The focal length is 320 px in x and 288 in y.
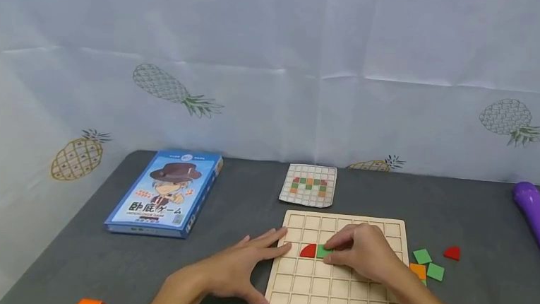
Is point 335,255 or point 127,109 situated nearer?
point 335,255

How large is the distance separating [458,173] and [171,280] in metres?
0.57

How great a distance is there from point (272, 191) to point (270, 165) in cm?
8.0

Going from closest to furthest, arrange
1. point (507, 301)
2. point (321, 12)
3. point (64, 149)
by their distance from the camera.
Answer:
point (321, 12)
point (507, 301)
point (64, 149)

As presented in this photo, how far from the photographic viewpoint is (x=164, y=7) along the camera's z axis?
0.48 metres

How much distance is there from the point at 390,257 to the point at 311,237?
0.16m

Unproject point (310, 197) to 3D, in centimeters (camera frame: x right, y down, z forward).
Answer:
(8.3, 9.9, 65.6)

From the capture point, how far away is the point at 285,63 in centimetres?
51.4

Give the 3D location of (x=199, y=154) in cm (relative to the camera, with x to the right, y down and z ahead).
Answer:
(-14.3, 0.3, 74.0)

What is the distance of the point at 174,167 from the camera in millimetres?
712

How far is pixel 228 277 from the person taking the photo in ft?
1.56

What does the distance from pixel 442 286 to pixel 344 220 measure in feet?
0.66

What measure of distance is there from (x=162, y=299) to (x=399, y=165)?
488mm

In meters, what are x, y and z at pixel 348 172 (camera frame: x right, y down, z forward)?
(0.173, 0.052, 0.704)

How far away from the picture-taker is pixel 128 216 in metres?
0.63

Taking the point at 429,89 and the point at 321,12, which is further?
the point at 429,89

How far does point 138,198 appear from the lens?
660 mm

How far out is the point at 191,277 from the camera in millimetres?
457

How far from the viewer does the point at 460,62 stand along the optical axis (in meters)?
0.45

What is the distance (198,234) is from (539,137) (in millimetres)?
664

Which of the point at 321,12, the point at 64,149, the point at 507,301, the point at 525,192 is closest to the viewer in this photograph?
the point at 321,12

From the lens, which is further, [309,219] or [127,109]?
[127,109]

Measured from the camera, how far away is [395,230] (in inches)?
22.73
